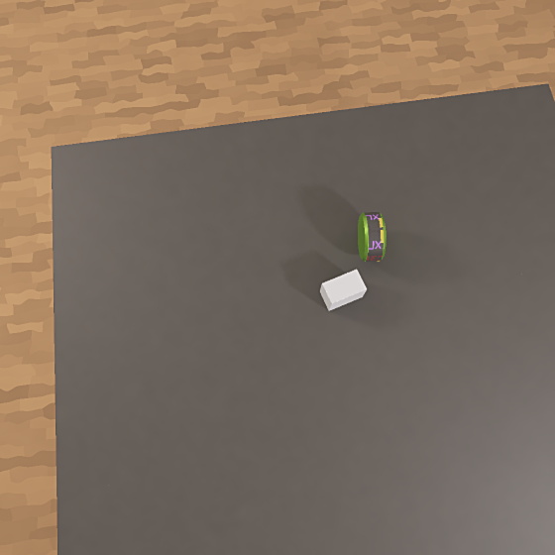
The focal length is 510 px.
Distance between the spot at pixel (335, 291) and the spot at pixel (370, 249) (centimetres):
9
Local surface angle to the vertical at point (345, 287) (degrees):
90
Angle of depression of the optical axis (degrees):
73
